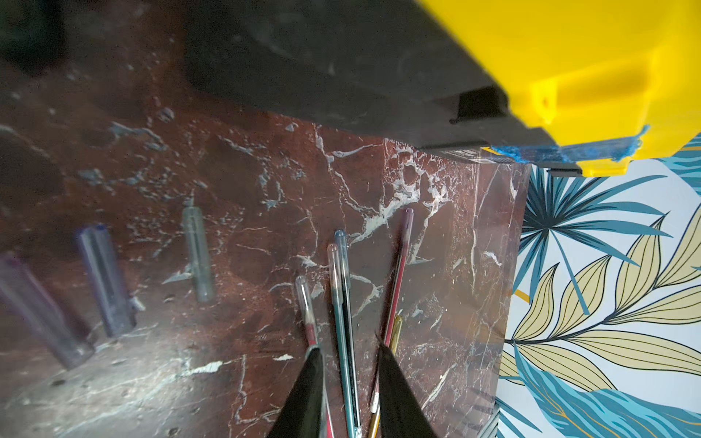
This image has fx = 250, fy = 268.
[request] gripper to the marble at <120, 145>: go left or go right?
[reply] left
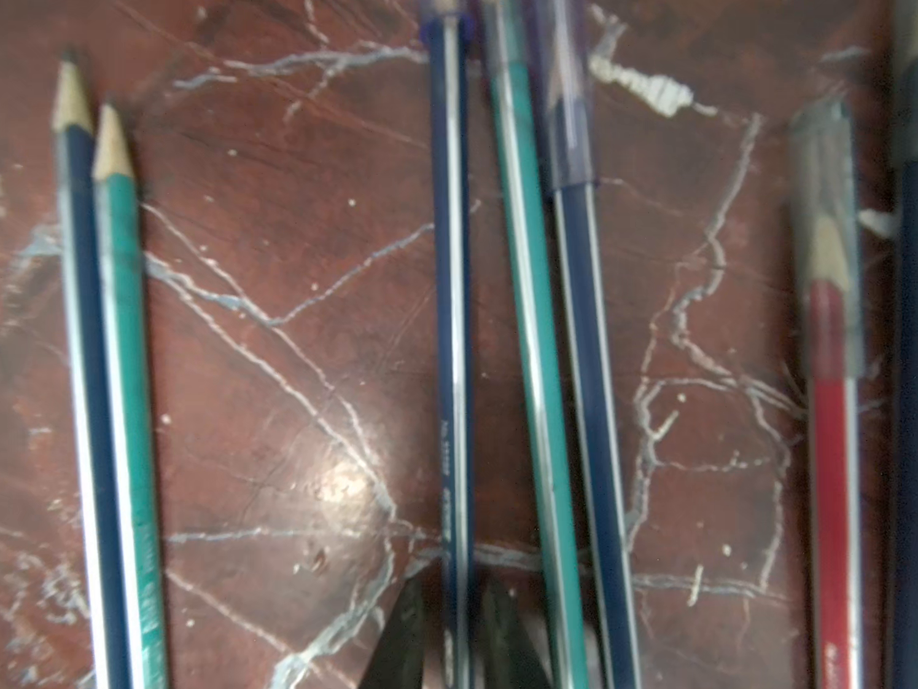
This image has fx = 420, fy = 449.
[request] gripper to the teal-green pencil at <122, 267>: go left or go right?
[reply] left
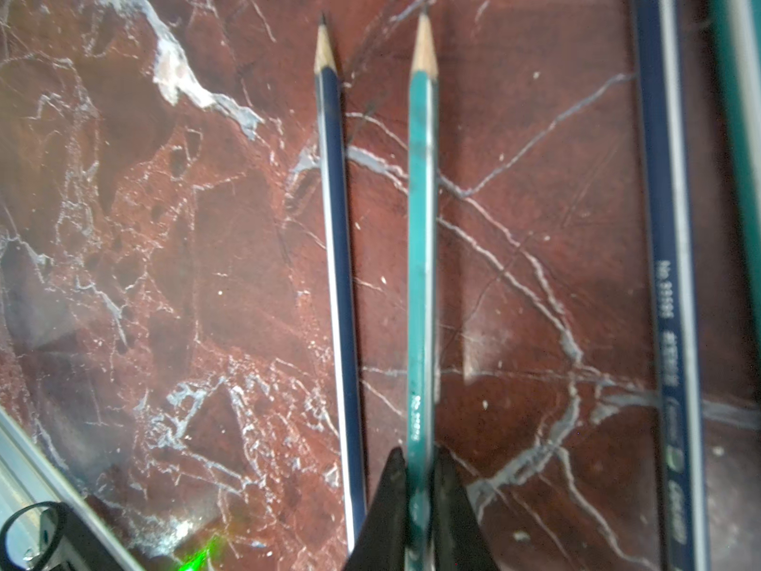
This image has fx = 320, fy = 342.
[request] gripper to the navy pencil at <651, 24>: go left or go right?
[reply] right
